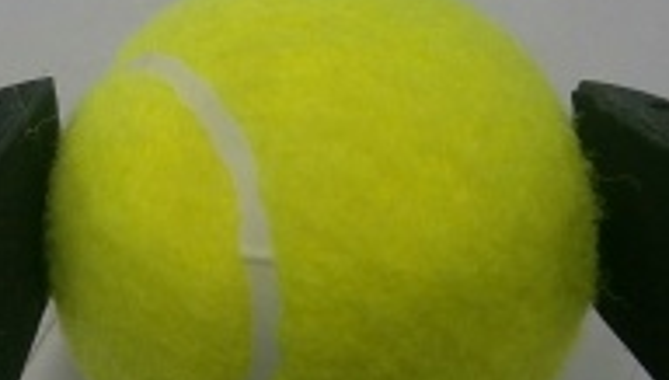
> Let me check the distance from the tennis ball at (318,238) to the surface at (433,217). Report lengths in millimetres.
About 12 mm.
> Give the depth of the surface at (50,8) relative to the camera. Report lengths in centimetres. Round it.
It's about 14 cm away.
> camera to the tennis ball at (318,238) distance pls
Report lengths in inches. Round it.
3 in from the camera.
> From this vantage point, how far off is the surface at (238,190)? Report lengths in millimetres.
Estimated at 77 mm.
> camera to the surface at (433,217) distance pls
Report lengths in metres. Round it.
Approximately 0.08 m.
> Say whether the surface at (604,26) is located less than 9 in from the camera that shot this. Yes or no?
Yes
